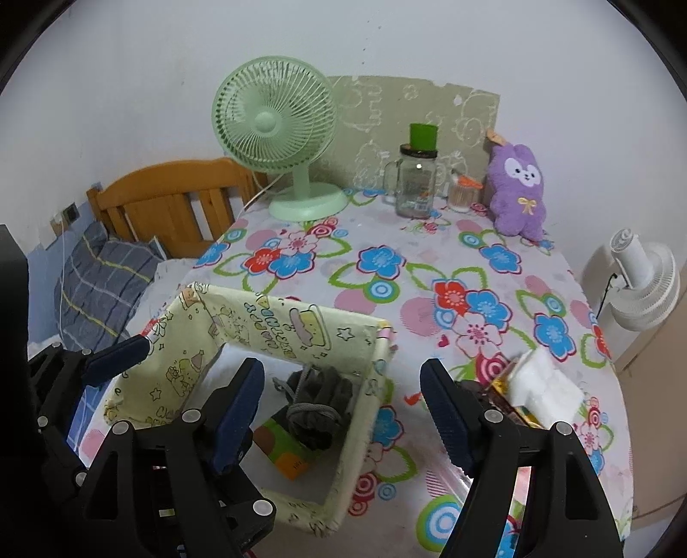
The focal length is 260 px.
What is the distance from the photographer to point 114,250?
734 millimetres

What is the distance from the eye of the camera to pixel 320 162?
1.977 ft

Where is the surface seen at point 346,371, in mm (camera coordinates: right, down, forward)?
(5, 72, 240)

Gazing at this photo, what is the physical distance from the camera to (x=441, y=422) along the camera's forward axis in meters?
0.088

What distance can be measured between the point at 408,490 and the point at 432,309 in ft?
0.734

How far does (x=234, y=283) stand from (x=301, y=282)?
0.107 meters

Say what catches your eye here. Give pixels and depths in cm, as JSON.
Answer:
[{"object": "table", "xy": [387, 296], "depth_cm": 35.2}, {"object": "fabric box", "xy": [275, 331], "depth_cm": 23.5}, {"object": "white packet", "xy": [545, 389], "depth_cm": 17.8}, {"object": "purple plush toy", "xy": [518, 189], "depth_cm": 41.8}]

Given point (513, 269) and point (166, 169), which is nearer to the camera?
point (513, 269)

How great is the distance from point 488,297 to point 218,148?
2.412 ft

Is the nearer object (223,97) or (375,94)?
(223,97)

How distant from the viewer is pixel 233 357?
0.912 feet

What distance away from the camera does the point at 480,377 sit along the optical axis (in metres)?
0.255

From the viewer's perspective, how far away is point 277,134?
0.355m

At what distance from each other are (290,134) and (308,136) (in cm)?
3.0

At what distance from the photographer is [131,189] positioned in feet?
2.284

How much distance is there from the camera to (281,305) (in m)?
0.213

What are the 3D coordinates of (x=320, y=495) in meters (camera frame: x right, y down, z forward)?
(-0.017, 0.170, 0.176)

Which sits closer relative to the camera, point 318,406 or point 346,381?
point 318,406
